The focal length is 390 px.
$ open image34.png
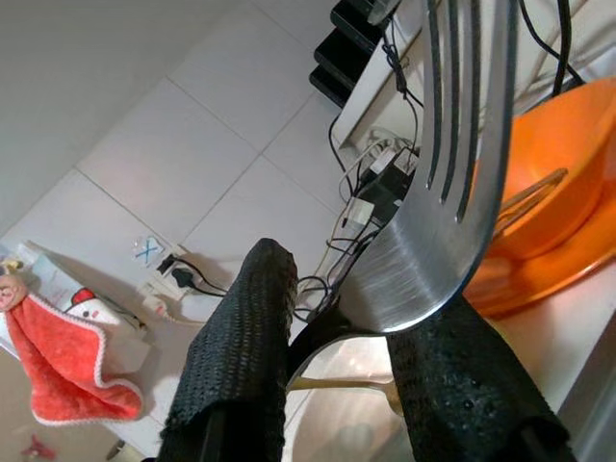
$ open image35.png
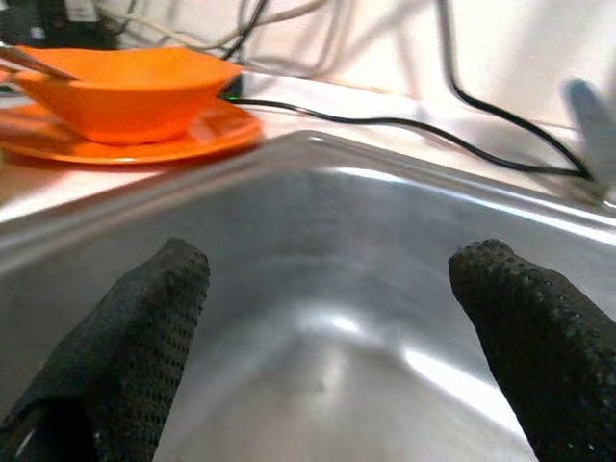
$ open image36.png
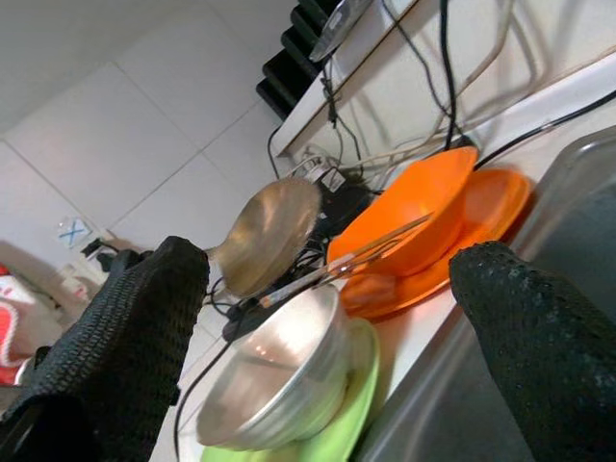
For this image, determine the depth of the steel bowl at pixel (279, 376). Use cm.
35.1 centimetres
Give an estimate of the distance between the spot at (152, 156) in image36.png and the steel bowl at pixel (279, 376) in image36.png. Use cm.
66.0 centimetres
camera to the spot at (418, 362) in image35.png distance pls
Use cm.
33.2 centimetres
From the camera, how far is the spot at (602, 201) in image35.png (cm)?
26.7 centimetres
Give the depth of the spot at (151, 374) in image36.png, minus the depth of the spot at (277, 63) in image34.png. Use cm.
-81.5 centimetres
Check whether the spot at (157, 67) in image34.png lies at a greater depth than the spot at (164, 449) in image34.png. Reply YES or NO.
YES
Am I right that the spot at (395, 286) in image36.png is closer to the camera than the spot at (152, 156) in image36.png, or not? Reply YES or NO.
YES
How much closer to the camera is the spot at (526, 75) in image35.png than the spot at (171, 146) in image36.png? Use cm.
54.9 centimetres
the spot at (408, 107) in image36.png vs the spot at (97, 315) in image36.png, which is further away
The spot at (408, 107) in image36.png
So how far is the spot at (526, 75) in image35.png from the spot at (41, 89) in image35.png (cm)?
36.1 centimetres
